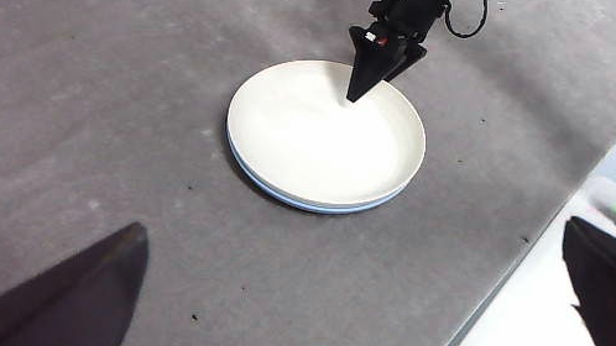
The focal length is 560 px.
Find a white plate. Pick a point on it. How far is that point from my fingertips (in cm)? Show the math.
Where the fingertips would meet: pixel (362, 235), depth: about 12.3 cm
White plate: pixel (313, 137), depth: about 58.5 cm
Ahead = object depth - fingertip depth = 58.5 - 12.3 = 46.2 cm
Right of the fingertips: about -4.8 cm
Down from the fingertips: about 0.9 cm
Total distance = sqrt(ahead^2 + right^2 + down^2) = sqrt(46.2^2 + (-4.8)^2 + 0.9^2) = 46.5 cm
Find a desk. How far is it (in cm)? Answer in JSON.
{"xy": [100, 26], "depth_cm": 64.3}
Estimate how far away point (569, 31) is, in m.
0.858
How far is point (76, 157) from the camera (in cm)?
51.4
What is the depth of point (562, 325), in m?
0.505
